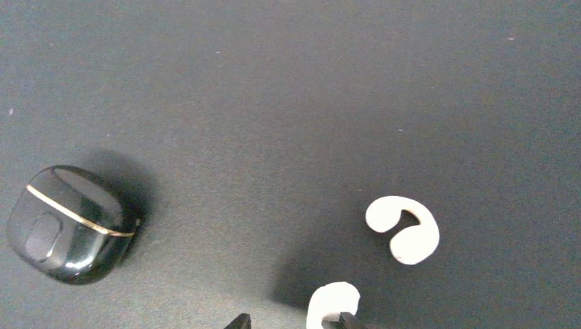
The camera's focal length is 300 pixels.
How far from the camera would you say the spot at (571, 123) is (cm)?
12.0 cm

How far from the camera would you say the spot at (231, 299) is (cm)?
12.7 cm

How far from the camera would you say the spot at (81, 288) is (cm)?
13.8 cm

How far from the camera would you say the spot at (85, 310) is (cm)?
13.6 cm

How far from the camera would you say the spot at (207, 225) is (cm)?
13.5 cm

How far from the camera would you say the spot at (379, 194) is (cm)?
12.6 cm

